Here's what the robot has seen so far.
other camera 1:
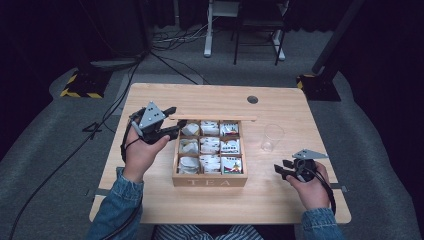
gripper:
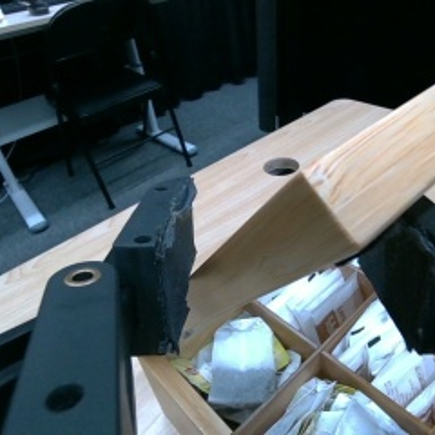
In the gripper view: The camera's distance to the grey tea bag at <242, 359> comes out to 0.242 meters.
